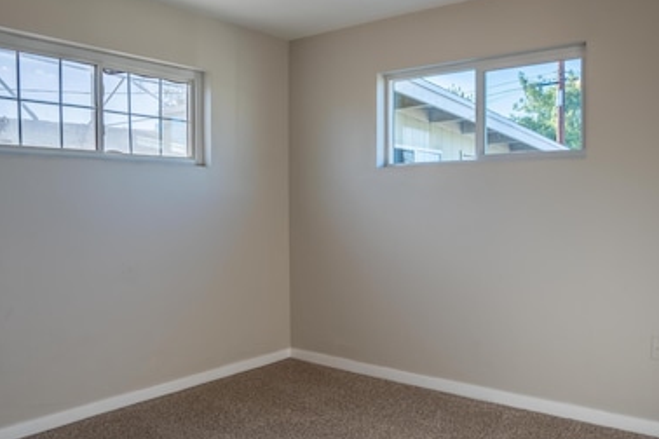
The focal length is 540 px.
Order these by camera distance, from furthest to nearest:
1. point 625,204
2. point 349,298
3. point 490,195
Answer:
point 349,298 > point 490,195 > point 625,204

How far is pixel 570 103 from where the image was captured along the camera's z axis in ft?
9.22

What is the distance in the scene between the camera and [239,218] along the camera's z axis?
3.85 meters

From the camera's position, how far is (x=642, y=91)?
2.52m

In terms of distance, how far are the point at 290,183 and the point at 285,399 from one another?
5.27ft

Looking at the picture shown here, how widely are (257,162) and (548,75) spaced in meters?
2.05

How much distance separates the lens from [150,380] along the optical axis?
3.40 m

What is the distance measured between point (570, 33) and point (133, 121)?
2529mm

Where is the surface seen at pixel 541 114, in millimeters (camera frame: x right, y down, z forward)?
(1188, -592, 2917)

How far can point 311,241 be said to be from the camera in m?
4.03

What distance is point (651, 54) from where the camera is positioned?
2.49 m

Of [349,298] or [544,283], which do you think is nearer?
[544,283]

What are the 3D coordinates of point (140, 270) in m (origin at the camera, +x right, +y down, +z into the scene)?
(-1.09, 0.30, 3.35)

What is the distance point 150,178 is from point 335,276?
1.36 meters

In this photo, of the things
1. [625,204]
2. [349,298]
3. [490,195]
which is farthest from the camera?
[349,298]

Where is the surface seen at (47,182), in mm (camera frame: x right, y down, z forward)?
(-1419, -190, 3000)

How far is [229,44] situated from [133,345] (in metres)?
2.00

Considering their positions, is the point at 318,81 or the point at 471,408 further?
the point at 318,81

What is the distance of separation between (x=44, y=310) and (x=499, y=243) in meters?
2.45

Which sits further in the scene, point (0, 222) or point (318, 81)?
point (318, 81)

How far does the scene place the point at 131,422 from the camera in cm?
300

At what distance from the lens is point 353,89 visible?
373 cm

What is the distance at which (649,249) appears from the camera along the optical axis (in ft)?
8.26
